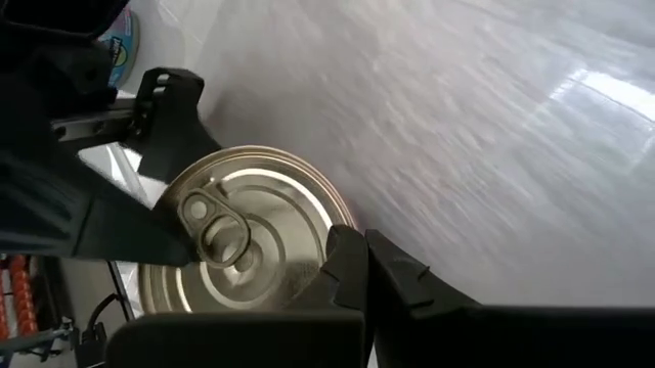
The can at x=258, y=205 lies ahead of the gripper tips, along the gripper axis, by 0.02 meters.
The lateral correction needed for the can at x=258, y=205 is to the left.
